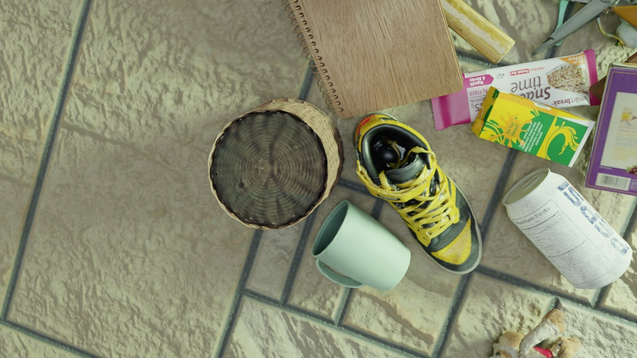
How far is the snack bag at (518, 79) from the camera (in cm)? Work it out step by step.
Edges: (430, 102), (597, 75)
Actual span ≈ 20.9 cm
Span in pixels = √((597 - 430)² + (102 - 75)²) = 169 px
Focal length ≈ 530 px
Depth = focal length · actual span / span in pixels = 530 · 20.9 / 169 = 65.5 cm
